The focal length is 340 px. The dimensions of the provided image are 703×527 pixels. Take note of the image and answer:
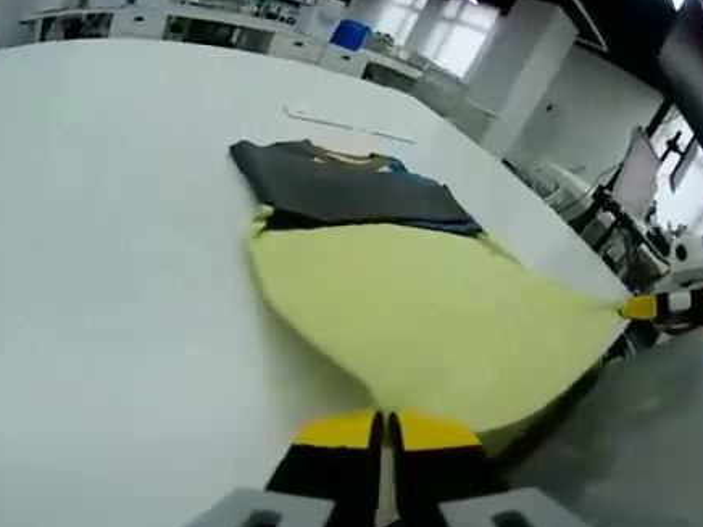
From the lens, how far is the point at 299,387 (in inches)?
7.98

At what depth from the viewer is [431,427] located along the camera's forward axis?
97 millimetres

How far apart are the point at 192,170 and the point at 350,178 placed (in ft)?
0.639

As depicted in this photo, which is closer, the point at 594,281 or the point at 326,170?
the point at 326,170

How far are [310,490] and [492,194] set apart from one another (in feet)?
2.358

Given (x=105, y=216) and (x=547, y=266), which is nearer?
(x=105, y=216)

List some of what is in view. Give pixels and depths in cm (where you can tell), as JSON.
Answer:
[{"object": "garment", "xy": [407, 302], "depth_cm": 28.3}, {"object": "table", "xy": [44, 292]}]

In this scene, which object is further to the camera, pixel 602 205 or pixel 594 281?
pixel 602 205

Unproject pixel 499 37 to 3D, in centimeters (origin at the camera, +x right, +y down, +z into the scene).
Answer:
(193.6, -312.4, 359.3)

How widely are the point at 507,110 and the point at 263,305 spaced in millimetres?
4562

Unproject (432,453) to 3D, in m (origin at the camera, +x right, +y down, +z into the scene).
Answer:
(0.022, 0.053, 0.082)

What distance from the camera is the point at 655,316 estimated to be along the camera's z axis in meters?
0.282

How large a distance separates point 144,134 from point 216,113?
145mm

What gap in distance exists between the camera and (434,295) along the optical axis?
30.0 cm

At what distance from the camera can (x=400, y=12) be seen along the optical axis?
5645 millimetres

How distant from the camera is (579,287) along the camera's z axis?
50.7cm

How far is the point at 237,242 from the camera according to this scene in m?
0.279

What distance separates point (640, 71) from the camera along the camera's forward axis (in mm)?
2963
